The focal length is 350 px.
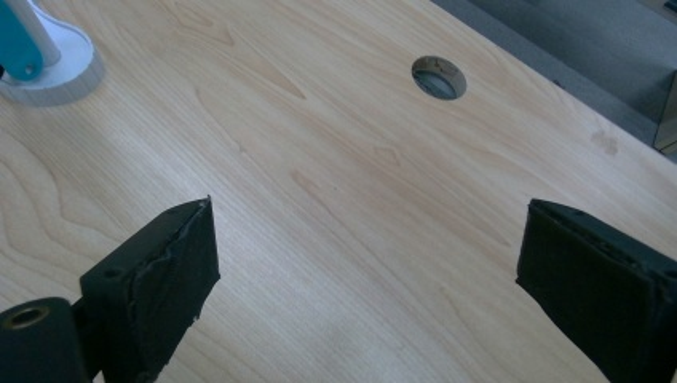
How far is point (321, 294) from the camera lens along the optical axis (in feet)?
0.639

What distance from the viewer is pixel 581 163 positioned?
0.939ft

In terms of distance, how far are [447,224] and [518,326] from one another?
0.074m

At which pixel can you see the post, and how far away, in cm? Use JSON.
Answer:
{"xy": [37, 27], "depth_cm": 19.2}

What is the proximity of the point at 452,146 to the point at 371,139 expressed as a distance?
6.5 centimetres

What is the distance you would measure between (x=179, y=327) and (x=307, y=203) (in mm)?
147

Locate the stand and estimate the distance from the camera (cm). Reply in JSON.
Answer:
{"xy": [55, 75], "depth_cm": 20.6}

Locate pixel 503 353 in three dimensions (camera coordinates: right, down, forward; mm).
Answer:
(97, 95, 202)

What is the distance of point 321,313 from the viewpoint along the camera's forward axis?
190mm

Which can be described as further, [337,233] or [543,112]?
[543,112]

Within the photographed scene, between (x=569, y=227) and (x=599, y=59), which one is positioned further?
(x=599, y=59)

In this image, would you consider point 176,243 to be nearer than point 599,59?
Yes

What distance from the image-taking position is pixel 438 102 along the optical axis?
28.1cm

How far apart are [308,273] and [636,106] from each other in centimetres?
168.3

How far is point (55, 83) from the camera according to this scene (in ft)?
0.667

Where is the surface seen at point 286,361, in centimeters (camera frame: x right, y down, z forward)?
(-2.6, 8.7, 17.7)

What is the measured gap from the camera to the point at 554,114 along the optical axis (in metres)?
0.306

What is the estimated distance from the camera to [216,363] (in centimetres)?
17.0

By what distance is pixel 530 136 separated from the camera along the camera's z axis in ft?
0.944
